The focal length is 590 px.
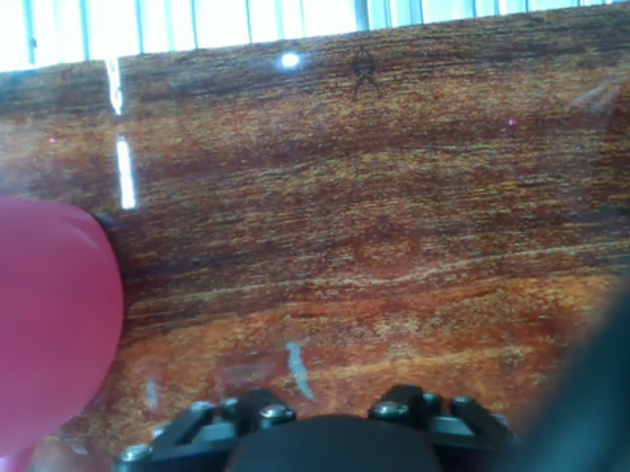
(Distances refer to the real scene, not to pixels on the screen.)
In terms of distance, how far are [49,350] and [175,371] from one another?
0.119 meters

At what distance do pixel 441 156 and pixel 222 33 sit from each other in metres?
0.183

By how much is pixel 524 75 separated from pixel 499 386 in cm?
22.7

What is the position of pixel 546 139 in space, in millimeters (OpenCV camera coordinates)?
(169, -70, 426)

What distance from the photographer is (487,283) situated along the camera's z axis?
42.5 centimetres

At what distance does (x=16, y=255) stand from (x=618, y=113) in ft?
1.320

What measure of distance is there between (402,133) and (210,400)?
0.237m

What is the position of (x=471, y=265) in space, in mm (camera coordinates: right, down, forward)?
(114, 21, 426)

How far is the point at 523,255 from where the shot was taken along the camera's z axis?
425 mm

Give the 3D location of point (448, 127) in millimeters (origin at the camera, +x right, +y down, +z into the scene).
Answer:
(97, -79, 427)

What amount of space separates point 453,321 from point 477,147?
128 millimetres

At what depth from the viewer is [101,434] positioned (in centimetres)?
43.0

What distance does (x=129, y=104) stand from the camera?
0.433m

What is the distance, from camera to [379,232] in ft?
1.404

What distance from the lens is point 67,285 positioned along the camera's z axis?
13.61 inches

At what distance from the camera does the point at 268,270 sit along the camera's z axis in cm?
43.0

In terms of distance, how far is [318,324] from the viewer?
0.428 meters

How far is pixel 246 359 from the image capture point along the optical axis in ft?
1.408
